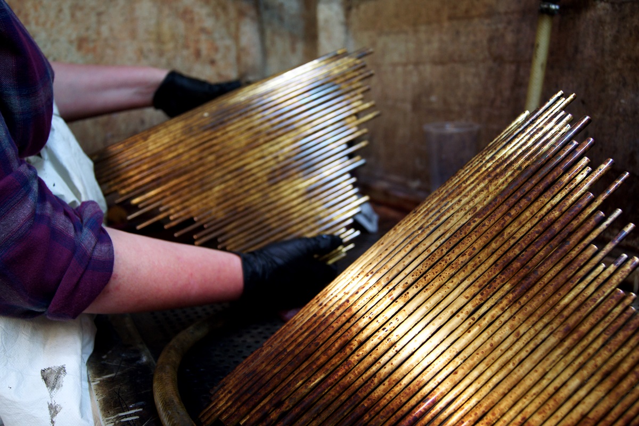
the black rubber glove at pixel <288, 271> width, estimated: 10.0 centimeters
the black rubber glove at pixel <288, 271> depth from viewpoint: 107.1 centimeters
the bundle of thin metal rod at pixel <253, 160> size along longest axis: 46.3 centimeters
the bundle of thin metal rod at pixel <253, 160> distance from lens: 121.9 centimeters
